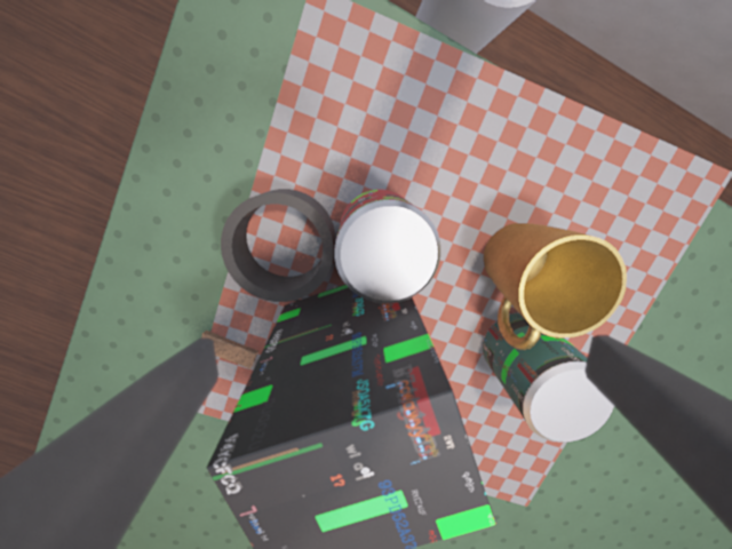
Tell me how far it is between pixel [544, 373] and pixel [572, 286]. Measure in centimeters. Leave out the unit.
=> 8.8
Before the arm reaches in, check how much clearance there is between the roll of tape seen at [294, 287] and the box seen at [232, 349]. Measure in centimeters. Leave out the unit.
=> 7.6
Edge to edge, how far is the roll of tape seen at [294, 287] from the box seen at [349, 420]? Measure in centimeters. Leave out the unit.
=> 1.5
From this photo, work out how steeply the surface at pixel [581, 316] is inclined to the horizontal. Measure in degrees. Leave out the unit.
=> 89
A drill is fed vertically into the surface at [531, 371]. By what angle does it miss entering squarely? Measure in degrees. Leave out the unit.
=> 90
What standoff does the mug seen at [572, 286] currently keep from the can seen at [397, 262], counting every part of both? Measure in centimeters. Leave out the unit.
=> 6.3
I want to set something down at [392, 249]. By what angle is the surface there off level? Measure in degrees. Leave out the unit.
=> 0
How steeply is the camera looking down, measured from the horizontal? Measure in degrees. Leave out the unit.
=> 73
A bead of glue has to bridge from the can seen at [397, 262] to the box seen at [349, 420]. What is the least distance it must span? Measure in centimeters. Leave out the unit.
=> 0.5
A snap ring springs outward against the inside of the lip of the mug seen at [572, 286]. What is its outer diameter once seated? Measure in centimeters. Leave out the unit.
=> 7.4
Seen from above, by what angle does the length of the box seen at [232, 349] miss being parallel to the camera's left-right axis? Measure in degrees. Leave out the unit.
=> 25
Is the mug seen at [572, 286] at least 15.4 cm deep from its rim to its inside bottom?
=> no
